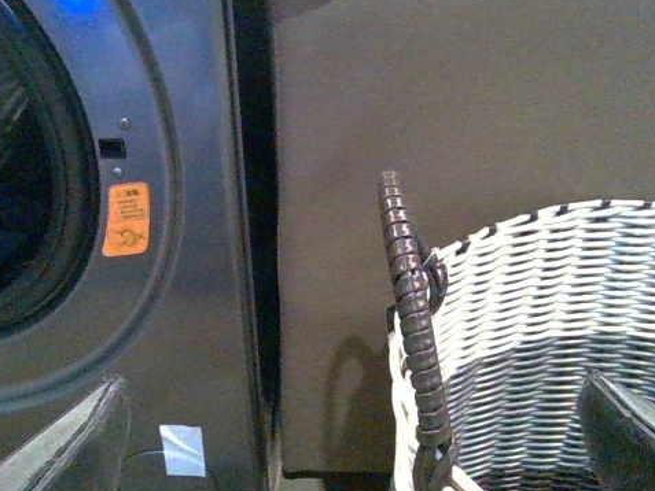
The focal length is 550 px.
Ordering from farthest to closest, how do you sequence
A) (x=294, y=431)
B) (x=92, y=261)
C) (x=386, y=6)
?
(x=294, y=431) → (x=92, y=261) → (x=386, y=6)

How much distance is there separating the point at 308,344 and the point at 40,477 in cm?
42.8

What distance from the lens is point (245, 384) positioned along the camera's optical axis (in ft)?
1.58

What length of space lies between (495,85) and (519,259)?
12.4 cm

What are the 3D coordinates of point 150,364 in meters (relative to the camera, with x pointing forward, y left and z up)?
(0.471, 0.156, -0.105)

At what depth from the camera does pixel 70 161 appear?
393mm

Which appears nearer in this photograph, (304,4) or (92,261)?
(304,4)

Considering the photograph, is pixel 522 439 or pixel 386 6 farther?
pixel 522 439

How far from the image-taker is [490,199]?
0.42 metres

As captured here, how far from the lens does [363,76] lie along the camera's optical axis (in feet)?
1.24

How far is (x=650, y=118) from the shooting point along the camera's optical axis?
396 mm

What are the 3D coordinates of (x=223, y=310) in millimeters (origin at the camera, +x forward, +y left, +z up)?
(445, 86, -54)

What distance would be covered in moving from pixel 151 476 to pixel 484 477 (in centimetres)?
32.8

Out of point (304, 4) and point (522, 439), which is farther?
point (522, 439)

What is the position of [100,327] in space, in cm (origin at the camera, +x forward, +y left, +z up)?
(45.7, 19.5, -7.0)

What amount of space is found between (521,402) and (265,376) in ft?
0.75

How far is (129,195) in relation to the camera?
1.310ft

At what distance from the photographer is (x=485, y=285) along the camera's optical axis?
39.0 centimetres

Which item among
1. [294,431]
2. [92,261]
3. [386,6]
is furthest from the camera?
[294,431]

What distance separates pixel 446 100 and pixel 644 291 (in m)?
0.23

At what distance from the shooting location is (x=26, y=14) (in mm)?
341

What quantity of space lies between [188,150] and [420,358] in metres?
0.25

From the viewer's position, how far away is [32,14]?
34.1 cm
